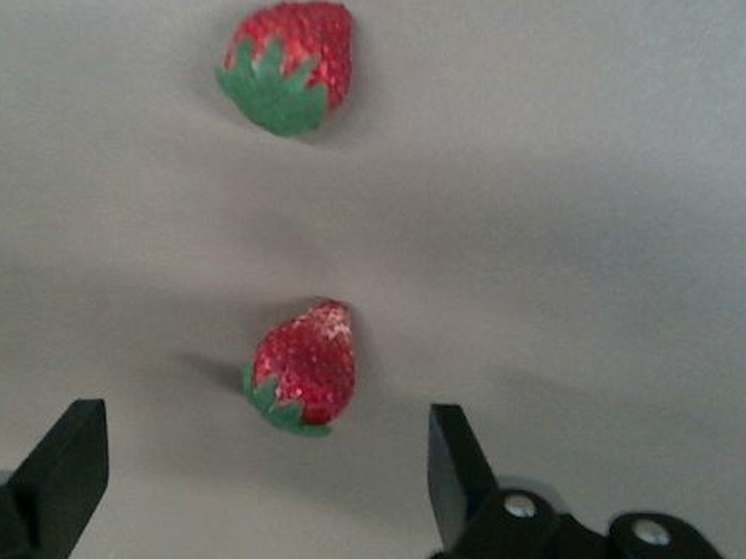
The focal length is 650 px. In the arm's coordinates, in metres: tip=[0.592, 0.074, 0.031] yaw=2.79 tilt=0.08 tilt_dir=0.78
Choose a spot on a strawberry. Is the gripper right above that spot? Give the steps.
Strawberry: pixel (287, 69)
Where the gripper would land: (275, 408)
Offset right in the image ≈ 0.005 m
Offset up in the image ≈ 0.088 m
Image right, in the arm's axes = (cos(yaw), sin(yaw)) = (cos(2.79), sin(2.79)) = (-0.939, 0.344)
Image up, in the arm's axes = (-sin(yaw), cos(yaw)) = (-0.344, -0.939)
Move = offset right × image right + offset up × image up = 0.005 × (-0.939, 0.344) + 0.088 × (-0.344, -0.939) = (-0.035, -0.081) m
Goal = tip + move = (0.592, 0.074) + (-0.035, -0.081) = (0.557, -0.007) m
Length of the move = √((-0.035)² + (-0.081)²) = 0.088 m
Lined up (within 0.02 m)? 0.088 ≥ 0.02, so no
